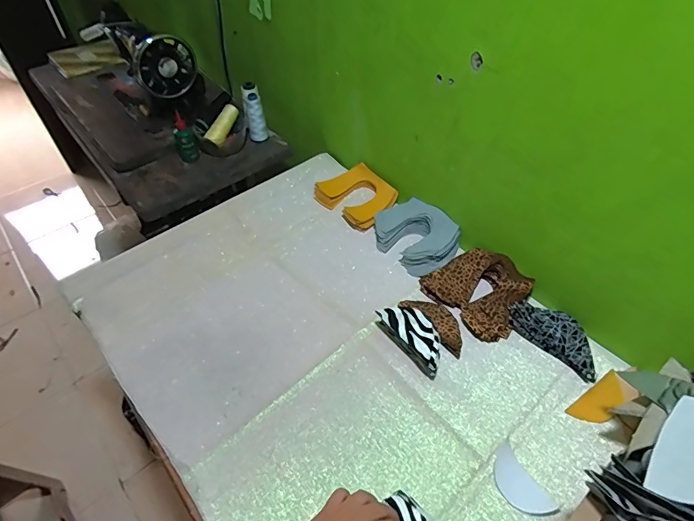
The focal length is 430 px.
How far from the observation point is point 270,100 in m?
1.121

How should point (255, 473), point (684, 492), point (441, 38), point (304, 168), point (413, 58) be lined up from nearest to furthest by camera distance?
point (684, 492) → point (255, 473) → point (441, 38) → point (413, 58) → point (304, 168)

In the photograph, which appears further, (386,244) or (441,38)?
(386,244)

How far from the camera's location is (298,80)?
3.302ft

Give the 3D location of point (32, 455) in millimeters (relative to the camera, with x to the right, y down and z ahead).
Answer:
(-909, 564, 1259)

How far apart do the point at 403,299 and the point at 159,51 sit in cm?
74.0

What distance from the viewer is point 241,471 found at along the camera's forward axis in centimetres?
57.2

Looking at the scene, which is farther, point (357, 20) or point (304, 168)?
point (304, 168)

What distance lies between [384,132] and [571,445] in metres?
0.608

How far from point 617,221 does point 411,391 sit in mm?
362

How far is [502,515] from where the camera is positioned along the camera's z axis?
537 millimetres

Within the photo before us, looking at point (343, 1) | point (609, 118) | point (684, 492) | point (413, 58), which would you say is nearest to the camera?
point (684, 492)

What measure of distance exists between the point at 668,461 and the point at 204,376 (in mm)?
579

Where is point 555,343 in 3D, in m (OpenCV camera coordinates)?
(0.319, 0.127, 0.667)

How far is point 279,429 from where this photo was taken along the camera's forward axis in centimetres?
60.8

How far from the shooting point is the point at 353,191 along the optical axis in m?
0.924

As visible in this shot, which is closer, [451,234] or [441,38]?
[441,38]

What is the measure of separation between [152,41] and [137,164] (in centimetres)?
27.9

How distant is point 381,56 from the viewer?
2.491 feet

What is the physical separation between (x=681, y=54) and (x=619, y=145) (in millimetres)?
110

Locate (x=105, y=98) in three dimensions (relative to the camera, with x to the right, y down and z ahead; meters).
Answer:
(-0.645, -0.432, 1.162)

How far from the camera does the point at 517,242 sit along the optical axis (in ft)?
2.382

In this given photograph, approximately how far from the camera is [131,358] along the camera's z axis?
0.685 m
